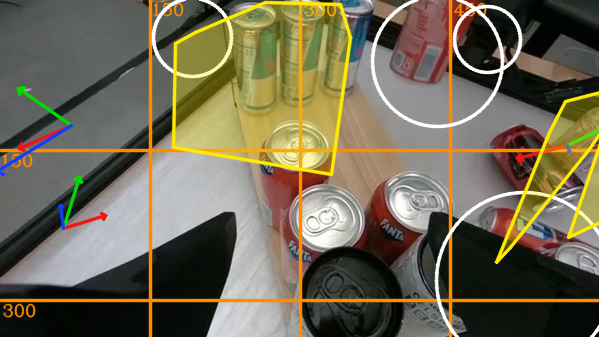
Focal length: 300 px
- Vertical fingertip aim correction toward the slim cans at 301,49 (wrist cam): up
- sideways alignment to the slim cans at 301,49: left 1.2 centimeters
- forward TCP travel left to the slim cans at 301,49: 30.1 centimeters
